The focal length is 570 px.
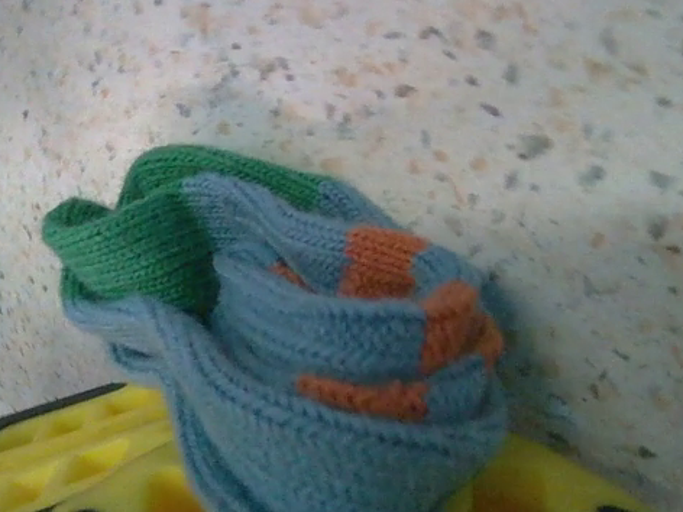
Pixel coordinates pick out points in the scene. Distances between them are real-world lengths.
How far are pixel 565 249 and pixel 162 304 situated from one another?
0.181 feet

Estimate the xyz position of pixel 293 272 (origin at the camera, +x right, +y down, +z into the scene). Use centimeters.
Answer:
(-0.6, 0.2, 7.6)

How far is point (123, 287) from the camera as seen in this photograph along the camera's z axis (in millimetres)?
83

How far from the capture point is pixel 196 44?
0.346 ft

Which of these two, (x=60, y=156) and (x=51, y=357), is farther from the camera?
(x=51, y=357)

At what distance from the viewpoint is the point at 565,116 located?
0.232 feet

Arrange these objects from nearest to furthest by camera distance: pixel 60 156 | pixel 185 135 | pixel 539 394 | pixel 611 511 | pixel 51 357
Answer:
pixel 611 511 → pixel 539 394 → pixel 185 135 → pixel 60 156 → pixel 51 357

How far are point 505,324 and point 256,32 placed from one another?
0.063 m

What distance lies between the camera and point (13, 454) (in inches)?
4.28

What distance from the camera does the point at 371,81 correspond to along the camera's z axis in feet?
0.281

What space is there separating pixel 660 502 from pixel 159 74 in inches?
4.46

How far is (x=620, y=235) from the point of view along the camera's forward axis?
0.071 meters

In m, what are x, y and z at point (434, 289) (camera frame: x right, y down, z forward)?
(0.010, 0.004, 0.064)

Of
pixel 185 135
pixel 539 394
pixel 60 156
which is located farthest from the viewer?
pixel 60 156

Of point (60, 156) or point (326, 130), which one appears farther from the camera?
point (60, 156)

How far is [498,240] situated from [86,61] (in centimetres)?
10.4

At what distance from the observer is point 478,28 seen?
0.242 feet

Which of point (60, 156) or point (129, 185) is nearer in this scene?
point (129, 185)

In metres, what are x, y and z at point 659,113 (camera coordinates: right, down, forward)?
(0.037, -0.016, 0.065)

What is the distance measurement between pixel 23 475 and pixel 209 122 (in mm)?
71

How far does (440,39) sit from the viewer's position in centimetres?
7.7

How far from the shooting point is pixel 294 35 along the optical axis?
3.61 inches

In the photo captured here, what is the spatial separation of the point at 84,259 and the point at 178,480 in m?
0.035
